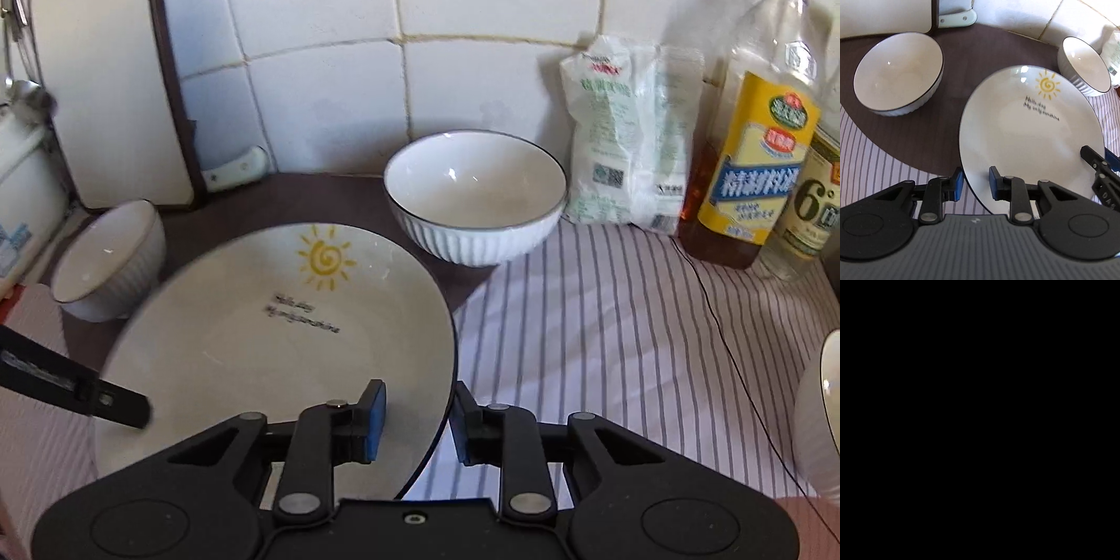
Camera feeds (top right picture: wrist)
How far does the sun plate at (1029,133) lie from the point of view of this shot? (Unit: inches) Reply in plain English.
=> Maybe 8 inches.
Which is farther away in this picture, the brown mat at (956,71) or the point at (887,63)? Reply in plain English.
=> The brown mat at (956,71), I'd say.
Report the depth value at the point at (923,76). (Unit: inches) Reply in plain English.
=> Looks like 7 inches.
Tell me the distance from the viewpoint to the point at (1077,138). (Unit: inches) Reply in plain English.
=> The point at (1077,138) sits about 8 inches away.
